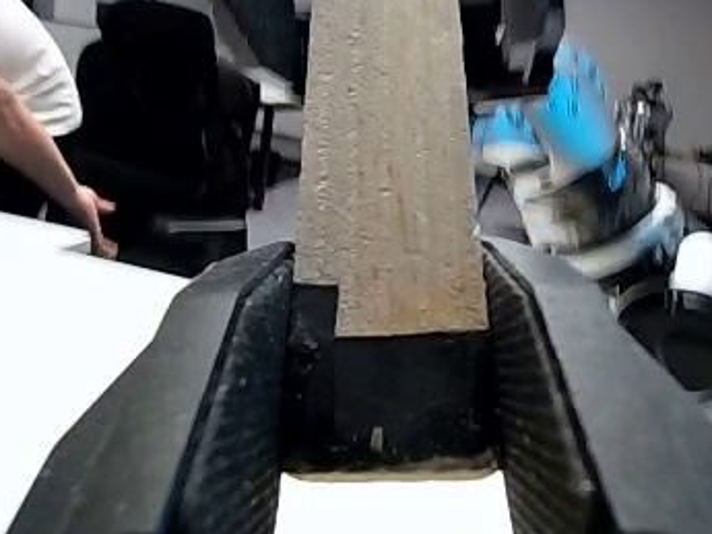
deeper object, the spot at pixel x=137, y=388 vs the spot at pixel x=500, y=130: The spot at pixel x=500, y=130.
deeper object, the spot at pixel x=209, y=357 vs the spot at pixel x=347, y=95: The spot at pixel x=347, y=95.
the spot at pixel x=403, y=196 z distance from camera: 0.090 m.
depth at the spot at pixel x=347, y=5: 0.107 m.
distance from the spot at pixel x=347, y=5 to the spot at pixel x=347, y=95: 0.020 m.
the spot at pixel x=360, y=44 observed depth: 0.103 m.
